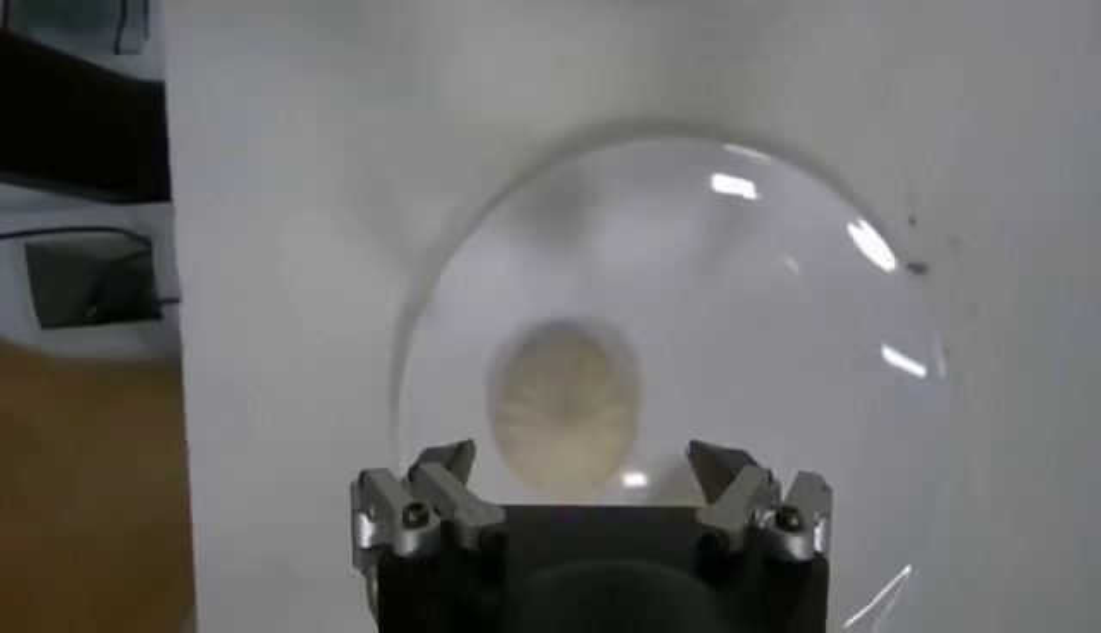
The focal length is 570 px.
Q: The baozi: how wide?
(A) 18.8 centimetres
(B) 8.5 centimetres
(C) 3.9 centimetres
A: B
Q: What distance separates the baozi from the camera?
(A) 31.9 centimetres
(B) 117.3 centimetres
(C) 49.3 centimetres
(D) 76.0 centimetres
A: A
